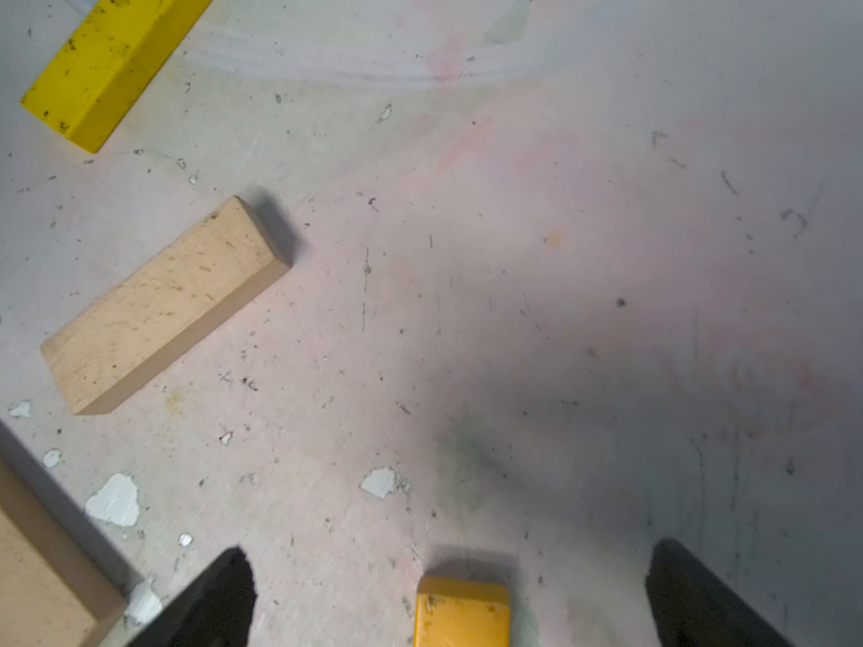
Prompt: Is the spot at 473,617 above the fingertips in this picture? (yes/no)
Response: No.

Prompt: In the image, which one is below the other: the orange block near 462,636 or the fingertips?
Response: The orange block near 462,636.

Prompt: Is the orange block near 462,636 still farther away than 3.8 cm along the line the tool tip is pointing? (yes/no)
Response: No.

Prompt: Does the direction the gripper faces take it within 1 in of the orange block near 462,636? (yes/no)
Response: No.

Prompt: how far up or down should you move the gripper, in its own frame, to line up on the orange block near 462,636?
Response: 5.9 cm down.

